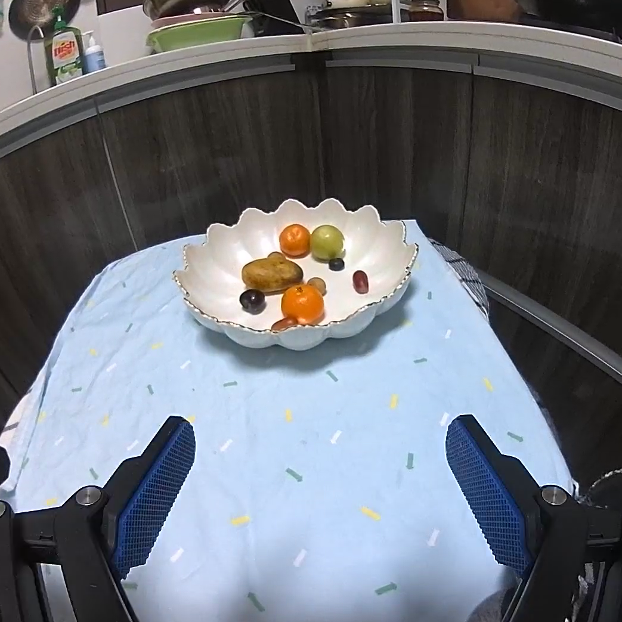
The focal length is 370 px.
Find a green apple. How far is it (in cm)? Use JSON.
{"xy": [328, 242], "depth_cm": 48.6}
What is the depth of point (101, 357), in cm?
39.6
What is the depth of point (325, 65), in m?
0.625
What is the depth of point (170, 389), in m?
0.358
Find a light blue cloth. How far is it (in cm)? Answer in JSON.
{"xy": [291, 421], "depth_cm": 32.2}
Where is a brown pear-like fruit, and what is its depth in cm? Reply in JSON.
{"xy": [271, 273], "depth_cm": 44.3}
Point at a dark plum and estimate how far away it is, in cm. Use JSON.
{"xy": [251, 299], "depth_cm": 42.3}
